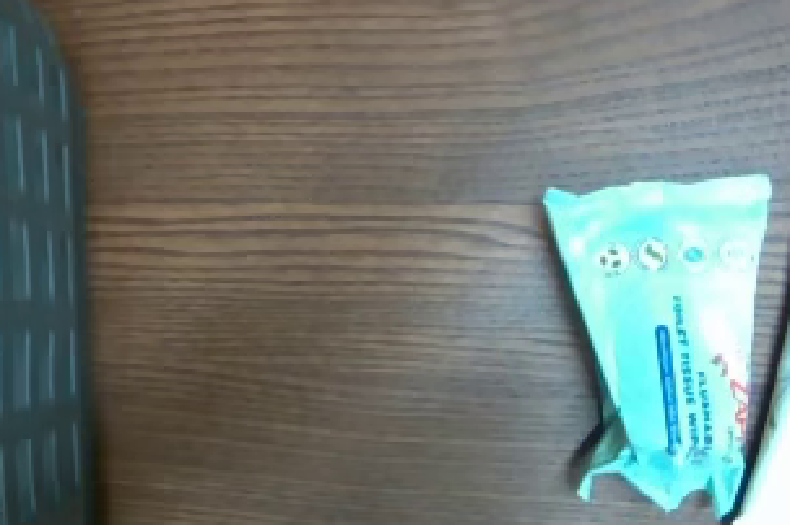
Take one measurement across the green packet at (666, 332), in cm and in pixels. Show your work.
Real size: about 12.1 cm
Edge pixels: (656, 181), (678, 503)
Size in pixels = sqrt((678 - 656)^2 + (503 - 181)^2) = 323 px
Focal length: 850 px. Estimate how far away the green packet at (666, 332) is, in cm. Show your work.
Distance from the camera = focal length * real size / size in pixels = 850 * 12.1 / 323 = 31.8 cm
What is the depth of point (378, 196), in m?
0.360
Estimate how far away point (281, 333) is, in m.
0.365
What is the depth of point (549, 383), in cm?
34.8
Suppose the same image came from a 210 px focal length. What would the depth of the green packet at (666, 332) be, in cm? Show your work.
Distance from the camera = focal length * real size / size in pixels = 210 * 12.1 / 323 = 7.9 cm
